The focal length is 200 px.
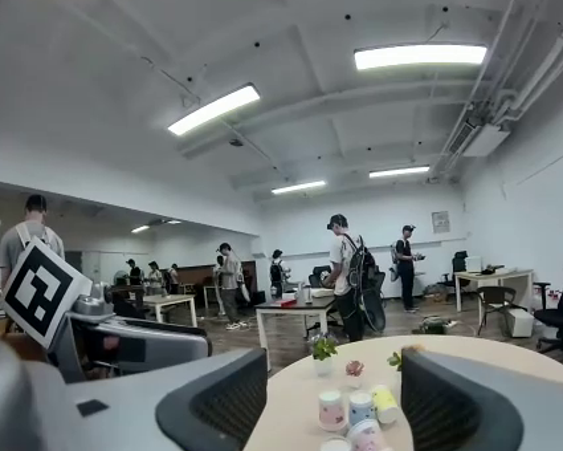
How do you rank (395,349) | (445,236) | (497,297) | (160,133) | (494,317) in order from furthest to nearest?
1. (445,236)
2. (160,133)
3. (494,317)
4. (497,297)
5. (395,349)

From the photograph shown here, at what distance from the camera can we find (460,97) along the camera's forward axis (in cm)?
194.0

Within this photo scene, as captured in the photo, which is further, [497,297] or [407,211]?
[407,211]

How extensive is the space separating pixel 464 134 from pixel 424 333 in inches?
122.84

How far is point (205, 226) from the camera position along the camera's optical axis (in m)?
4.389

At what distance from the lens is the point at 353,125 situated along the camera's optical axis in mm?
3186

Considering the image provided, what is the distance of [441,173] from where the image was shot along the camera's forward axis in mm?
3784

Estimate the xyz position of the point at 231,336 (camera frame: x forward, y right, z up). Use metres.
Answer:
(3.254, -0.956, -1.900)

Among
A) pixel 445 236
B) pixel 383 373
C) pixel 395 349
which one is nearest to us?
pixel 383 373

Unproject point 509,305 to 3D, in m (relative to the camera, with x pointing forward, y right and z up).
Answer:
(1.381, 2.844, -0.948)

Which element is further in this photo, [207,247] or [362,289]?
[207,247]

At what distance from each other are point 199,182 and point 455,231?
5.988m

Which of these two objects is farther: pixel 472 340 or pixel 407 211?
pixel 407 211

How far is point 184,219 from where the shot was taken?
3797 mm

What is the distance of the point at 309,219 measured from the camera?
5423mm

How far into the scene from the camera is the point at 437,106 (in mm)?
2363

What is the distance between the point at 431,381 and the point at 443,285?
5047 millimetres

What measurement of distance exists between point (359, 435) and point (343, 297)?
5.523ft

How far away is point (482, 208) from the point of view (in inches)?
113.67

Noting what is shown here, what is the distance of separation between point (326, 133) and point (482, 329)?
4021mm

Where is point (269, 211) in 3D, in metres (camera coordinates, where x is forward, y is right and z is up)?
(5.953, -0.349, 0.406)

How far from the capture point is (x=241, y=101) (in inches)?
77.51

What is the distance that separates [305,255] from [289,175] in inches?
81.62
